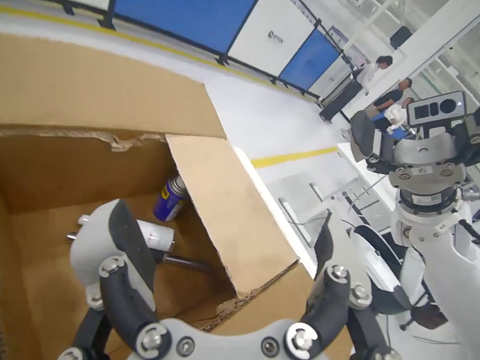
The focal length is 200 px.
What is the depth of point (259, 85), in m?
3.121
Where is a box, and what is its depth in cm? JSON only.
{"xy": [71, 128], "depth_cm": 20.0}
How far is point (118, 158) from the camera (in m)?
0.264
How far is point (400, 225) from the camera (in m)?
0.308
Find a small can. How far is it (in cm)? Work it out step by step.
Position in the image: (170, 202)
Edges: (160, 194), (183, 204)
Size in pixels = √((183 − 160)² + (204 − 194)²) = 25 px
Real size ≈ 4.1 cm
Distance = focal length × real size ÷ size in pixels = 200 × 4.1 ÷ 25 = 32.8 cm
